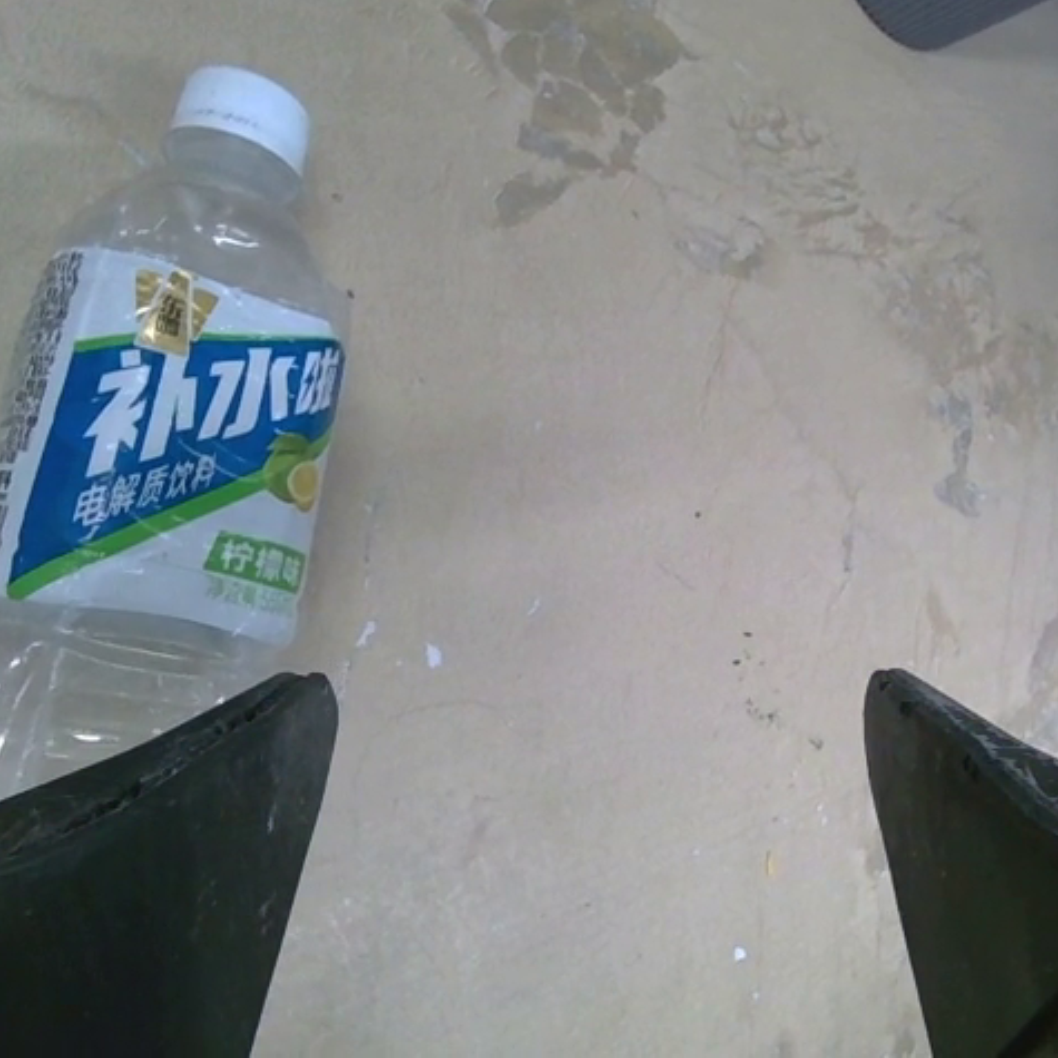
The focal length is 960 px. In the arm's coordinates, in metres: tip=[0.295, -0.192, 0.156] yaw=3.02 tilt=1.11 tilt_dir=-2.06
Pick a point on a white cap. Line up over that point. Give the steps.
White cap: pixel (232, 101)
Where the gripper would land: (302, 682)
Gap right in the picture ≈ -0.040 m
Gap up in the picture ≈ 0.132 m
Picture right, in the arm's axes = (cos(yaw), sin(yaw)) = (cos(3.02), sin(3.02)) = (-0.993, 0.121)
Picture up, in the arm's axes = (-sin(yaw), cos(yaw)) = (-0.121, -0.993)
Move = gap right · picture right + gap up · picture up = -0.040 · (-0.993, 0.121) + 0.132 · (-0.121, -0.993) = (0.024, -0.136) m
Target = tip + move = (0.295, -0.192) + (0.024, -0.136) = (0.319, -0.328) m
Length of the move = √(0.024² + (-0.136)²) = 0.138 m
Lined up already (within 0.02 m)? 0.138 ≥ 0.02, so no
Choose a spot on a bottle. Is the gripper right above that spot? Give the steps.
Bottle: pixel (114, 606)
Where the gripper would land: (302, 682)
Gap right in the picture ≈ -0.057 m
Gap up in the picture ≈ 0.013 m
Picture right, in the arm's axes = (cos(yaw), sin(yaw)) = (cos(3.02), sin(3.02)) = (-0.993, 0.121)
Picture up, in the arm's axes = (-sin(yaw), cos(yaw)) = (-0.121, -0.993)
Move = gap right · picture right + gap up · picture up = -0.057 · (-0.993, 0.121) + 0.013 · (-0.121, -0.993) = (0.055, -0.020) m
Target = tip + move = (0.295, -0.192) + (0.055, -0.020) = (0.350, -0.212) m
Length of the move = √(0.055² + (-0.020)²) = 0.059 m
Lined up (within 0.02 m)? 0.059 ≥ 0.02, so no
